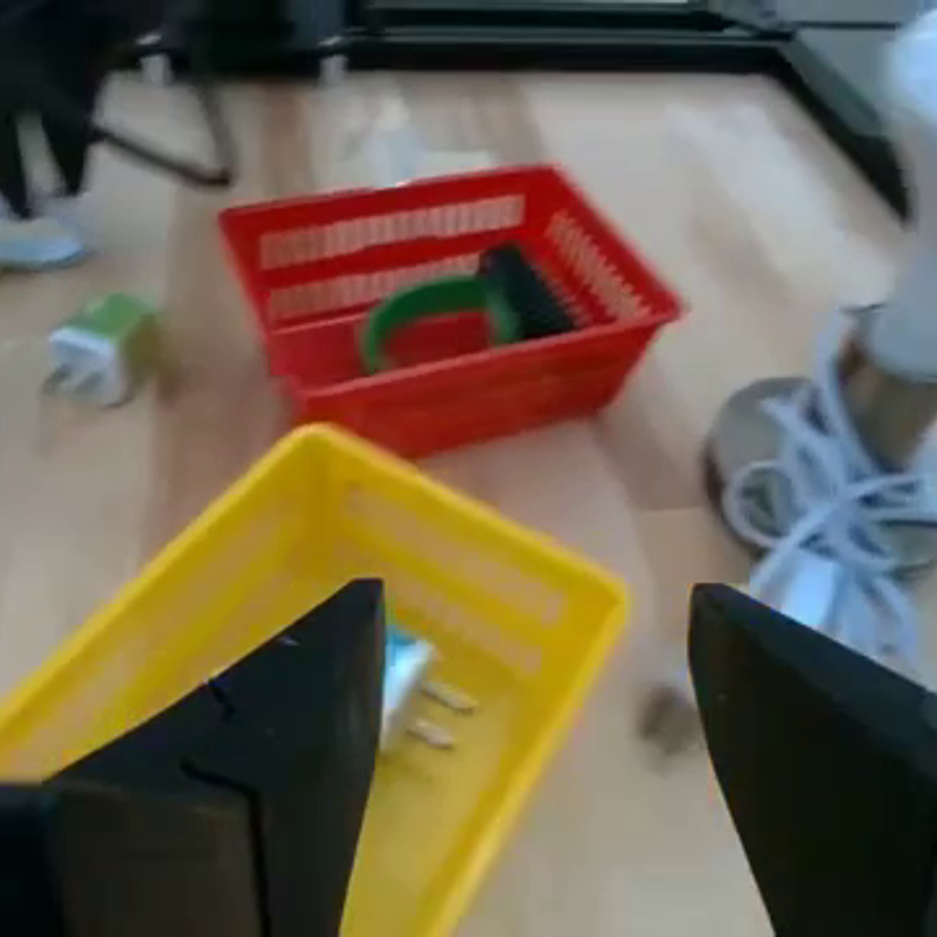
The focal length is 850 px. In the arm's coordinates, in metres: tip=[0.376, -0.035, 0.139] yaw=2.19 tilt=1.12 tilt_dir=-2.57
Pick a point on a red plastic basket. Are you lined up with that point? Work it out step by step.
Red plastic basket: at (329, 248)
Spot straight below the gripper: (472, 870)
Gap right in the picture ~ -0.056 m
Gap up in the picture ~ 0.252 m
Picture right, in the arm's axes = (cos(yaw), sin(yaw)) = (cos(2.19), sin(2.19)) = (-0.580, 0.814)
Picture up, in the arm's axes = (-sin(yaw), cos(yaw)) = (-0.814, -0.580)
Move = gap right * picture right + gap up * picture up = -0.056 * (-0.580, 0.814) + 0.252 * (-0.814, -0.580) = (-0.173, -0.192) m
Goal = tip + move = (0.376, -0.035) + (-0.173, -0.192) = (0.203, -0.227) m
Length of the move = sqrt((-0.173)**2 + (-0.192)**2) = 0.258 m
Lined up (within 0.02 m)? 0.258 >= 0.02, so no
